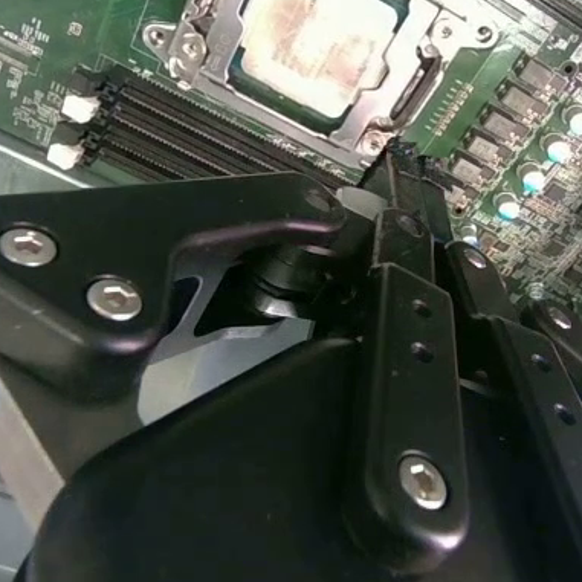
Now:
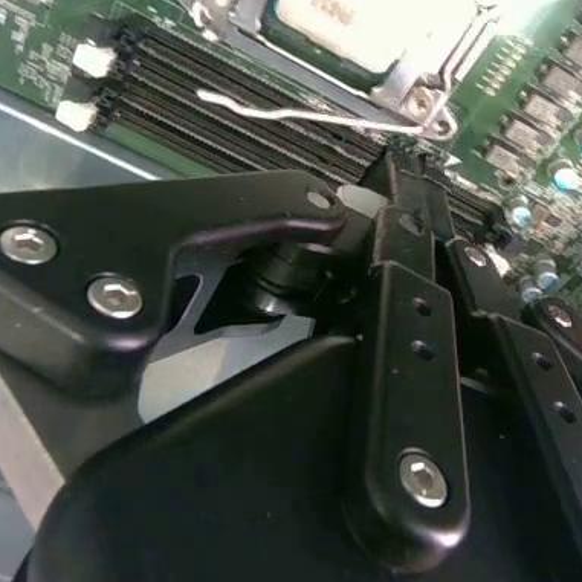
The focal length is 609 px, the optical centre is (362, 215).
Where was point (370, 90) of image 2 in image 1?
[328, 133]
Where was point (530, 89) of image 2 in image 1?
[474, 130]
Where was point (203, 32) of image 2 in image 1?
[178, 81]
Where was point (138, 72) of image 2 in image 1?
[119, 115]
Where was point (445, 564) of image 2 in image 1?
on the gripper
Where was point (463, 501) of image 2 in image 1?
on the gripper
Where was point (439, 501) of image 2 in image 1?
on the gripper
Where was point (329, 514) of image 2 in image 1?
on the gripper
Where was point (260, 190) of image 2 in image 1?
on the gripper
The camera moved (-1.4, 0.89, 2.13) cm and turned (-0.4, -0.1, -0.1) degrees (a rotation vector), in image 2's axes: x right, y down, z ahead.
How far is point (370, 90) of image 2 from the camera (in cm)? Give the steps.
Same point in image 1: (328, 133)
Lens distortion: small
With the camera's turn undone = (328, 133) rotated by (0.4, 0.1, 0.1) degrees = (329, 129)
Shift in x = 329 - 370 = -41 px
Pixels from centre = 329 - 362 = -33 px
Depth = (focal length · move right - pixels from centre · move ahead) / shift = (609 · (-1.4) - (-33) · 2.13) / (-41) = (-852.6 - (-70.29)) / (-41) = -782.31 / (-41) = 19.1 cm
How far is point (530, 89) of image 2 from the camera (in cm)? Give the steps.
Same point in image 1: (474, 130)
Lens distortion: small
With the camera's turn undone = (474, 130) rotated by (0.4, 0.1, 0.1) degrees = (475, 126)
Shift in x = 475 - 530 = -55 px
Pixels from centre = 475 - 362 = 113 px
Depth = (focal length · move right - pixels from centre · move ahead) / shift = (609 · (-1.4) - 113 · 2.13) / (-55) = (-852.6 - 240.69) / (-55) = -1093.29 / (-55) = 19.9 cm
